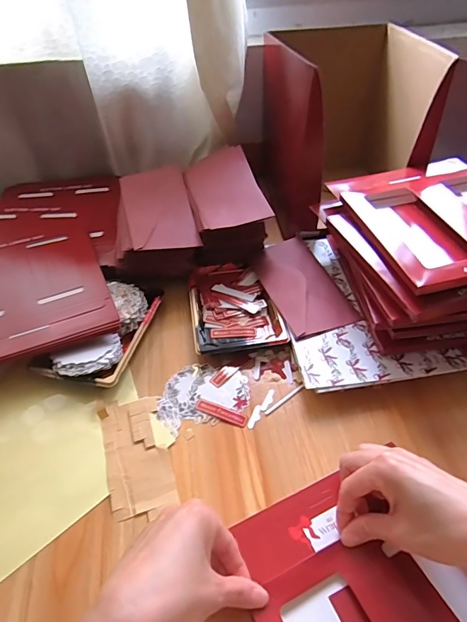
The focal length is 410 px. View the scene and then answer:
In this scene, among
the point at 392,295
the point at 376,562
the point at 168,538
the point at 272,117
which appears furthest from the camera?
the point at 272,117

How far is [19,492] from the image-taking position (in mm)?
403

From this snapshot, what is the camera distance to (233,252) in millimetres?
596

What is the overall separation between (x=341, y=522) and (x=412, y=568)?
6.3 cm

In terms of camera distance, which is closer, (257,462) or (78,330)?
(257,462)

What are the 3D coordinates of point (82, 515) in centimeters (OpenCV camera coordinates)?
(-13.9, 18.9, 38.2)

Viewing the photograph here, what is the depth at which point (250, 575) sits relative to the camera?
33.3cm

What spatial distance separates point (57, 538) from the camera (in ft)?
1.21

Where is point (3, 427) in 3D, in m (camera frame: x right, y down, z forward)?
(-0.249, 0.127, 0.450)

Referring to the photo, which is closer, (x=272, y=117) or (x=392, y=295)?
(x=392, y=295)

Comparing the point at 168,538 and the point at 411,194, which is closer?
the point at 168,538

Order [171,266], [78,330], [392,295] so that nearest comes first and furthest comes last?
[392,295], [78,330], [171,266]

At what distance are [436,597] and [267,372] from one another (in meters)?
0.25

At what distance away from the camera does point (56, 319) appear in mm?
506

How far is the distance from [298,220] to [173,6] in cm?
34.8

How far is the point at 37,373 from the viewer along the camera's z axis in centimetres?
47.5

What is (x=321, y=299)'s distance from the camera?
53.3 centimetres

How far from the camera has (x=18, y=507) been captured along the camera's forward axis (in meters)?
0.39

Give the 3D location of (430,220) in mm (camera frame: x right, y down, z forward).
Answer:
(225, -104, 474)

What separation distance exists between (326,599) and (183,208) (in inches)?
19.20

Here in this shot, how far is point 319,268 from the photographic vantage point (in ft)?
1.87

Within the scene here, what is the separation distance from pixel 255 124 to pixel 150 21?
0.857 ft

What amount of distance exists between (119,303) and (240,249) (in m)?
0.18
